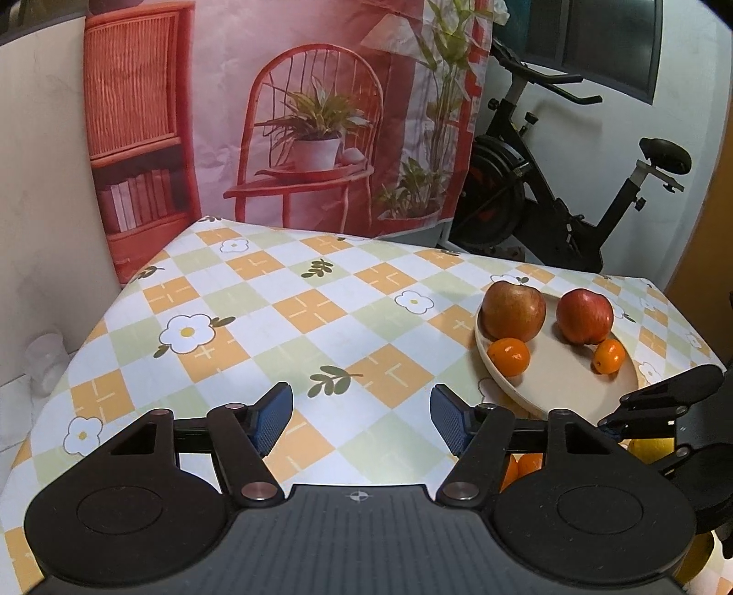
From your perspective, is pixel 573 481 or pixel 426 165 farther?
pixel 426 165

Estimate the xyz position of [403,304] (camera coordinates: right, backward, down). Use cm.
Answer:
(4.7, -36.8, -0.5)

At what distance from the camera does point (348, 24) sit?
0.612 metres

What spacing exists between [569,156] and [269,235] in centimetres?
138.5

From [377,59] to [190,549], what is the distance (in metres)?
0.978

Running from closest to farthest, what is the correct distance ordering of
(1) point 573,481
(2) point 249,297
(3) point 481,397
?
(1) point 573,481 < (3) point 481,397 < (2) point 249,297

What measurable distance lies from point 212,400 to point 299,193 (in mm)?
689

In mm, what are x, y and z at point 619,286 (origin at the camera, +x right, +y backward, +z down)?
(466, -486, -41)

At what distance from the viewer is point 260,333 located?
307 mm

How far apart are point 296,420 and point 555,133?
1.578m

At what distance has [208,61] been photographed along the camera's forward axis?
48.3cm

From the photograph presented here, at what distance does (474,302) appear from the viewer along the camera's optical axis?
15.21 inches

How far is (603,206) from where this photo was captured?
1144 millimetres

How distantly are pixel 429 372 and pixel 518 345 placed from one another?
8.3 cm

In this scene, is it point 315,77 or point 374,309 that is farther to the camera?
point 315,77

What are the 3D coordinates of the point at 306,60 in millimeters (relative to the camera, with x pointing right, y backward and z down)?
(-119, -617, -558)

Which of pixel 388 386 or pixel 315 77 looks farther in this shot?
pixel 315 77

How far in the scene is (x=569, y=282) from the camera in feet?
1.532

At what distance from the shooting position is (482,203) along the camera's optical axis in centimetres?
132.2

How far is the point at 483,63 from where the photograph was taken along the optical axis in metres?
0.963

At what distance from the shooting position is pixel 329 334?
31.7 centimetres

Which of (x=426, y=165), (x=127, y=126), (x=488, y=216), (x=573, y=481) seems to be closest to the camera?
(x=573, y=481)

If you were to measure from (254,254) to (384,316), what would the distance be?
19.1cm
